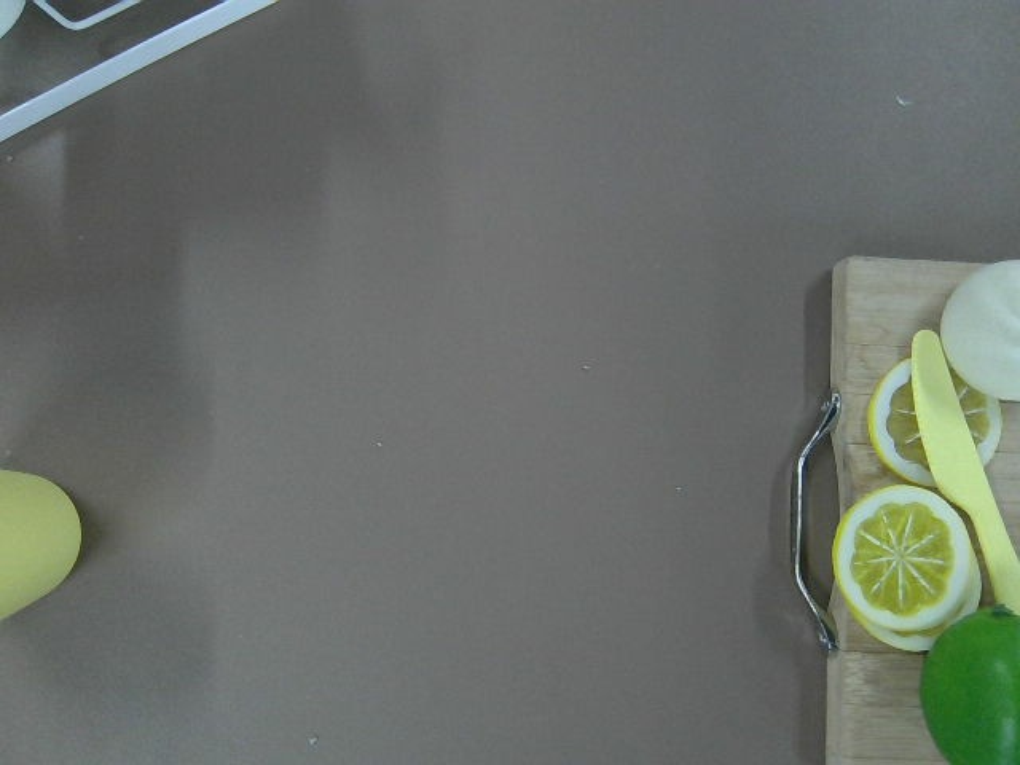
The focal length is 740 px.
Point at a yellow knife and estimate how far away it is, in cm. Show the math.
Position in the image: (958, 448)
Edges: (935, 485), (983, 468)
Apparent size = sqrt((983 - 935)^2 + (485 - 468)^2) = 51 px
Actual size ≈ 2.2 cm
Distance from the camera = focal length * actual size / apparent size = 740 * 2.2 / 51 = 31.9 cm
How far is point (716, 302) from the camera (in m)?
0.34
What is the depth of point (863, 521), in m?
0.30
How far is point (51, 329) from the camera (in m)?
0.34
